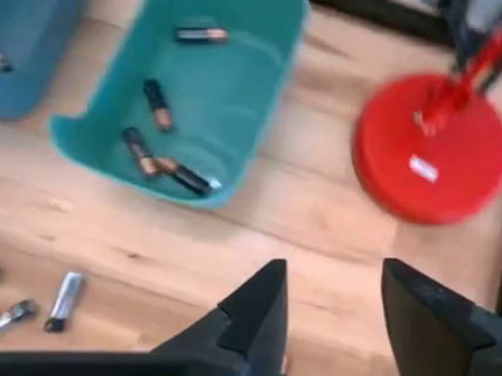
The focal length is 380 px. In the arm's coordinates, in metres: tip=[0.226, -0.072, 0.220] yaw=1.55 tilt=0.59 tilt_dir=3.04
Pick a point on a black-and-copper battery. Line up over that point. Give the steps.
Black-and-copper battery: at (133, 137)
Spot straight below the gripper: (294, 293)
Gap right in the image: about -0.148 m
Gap up in the image: about 0.135 m
Image right, in the arm's axes = (cos(yaw), sin(yaw)) = (cos(1.55), sin(1.55)) = (0.021, 1.000)
Image up, in the arm's axes = (-sin(yaw), cos(yaw)) = (-1.000, 0.021)
Move = gap right * image right + gap up * image up = -0.148 * (0.021, 1.000) + 0.135 * (-1.000, 0.021) = (-0.138, -0.145) m
Goal = tip + move = (0.226, -0.072) + (-0.138, -0.145) = (0.088, -0.217) m
Distance to move = sqrt((-0.138)^2 + (-0.145)^2) = 0.200 m
Lined up before moving (within 0.02 m)? 0.200 >= 0.02, so no
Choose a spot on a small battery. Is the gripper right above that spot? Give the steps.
Small battery: at (192, 35)
Spot straight below the gripper: (294, 293)
Gap right in the image: about -0.101 m
Gap up in the image: about 0.242 m
Image right, in the arm's axes = (cos(yaw), sin(yaw)) = (cos(1.55), sin(1.55)) = (0.021, 1.000)
Image up, in the arm's axes = (-sin(yaw), cos(yaw)) = (-1.000, 0.021)
Move = gap right * image right + gap up * image up = -0.101 * (0.021, 1.000) + 0.242 * (-1.000, 0.021) = (-0.244, -0.096) m
Goal = tip + move = (0.226, -0.072) + (-0.244, -0.096) = (-0.018, -0.168) m
Distance to move = sqrt((-0.244)^2 + (-0.096)^2) = 0.262 m
Lined up (within 0.02 m)? 0.262 >= 0.02, so no
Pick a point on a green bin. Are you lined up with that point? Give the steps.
Green bin: at (220, 79)
Spot straight below the gripper: (294, 293)
Gap right in the image: about -0.074 m
Gap up in the image: about 0.202 m
Image right, in the arm's axes = (cos(yaw), sin(yaw)) = (cos(1.55), sin(1.55)) = (0.021, 1.000)
Image up, in the arm's axes = (-sin(yaw), cos(yaw)) = (-1.000, 0.021)
Move = gap right * image right + gap up * image up = -0.074 * (0.021, 1.000) + 0.202 * (-1.000, 0.021) = (-0.204, -0.070) m
Goal = tip + move = (0.226, -0.072) + (-0.204, -0.070) = (0.022, -0.142) m
Distance to move = sqrt((-0.204)^2 + (-0.070)^2) = 0.216 m
Lined up (within 0.02 m)? 0.216 >= 0.02, so no
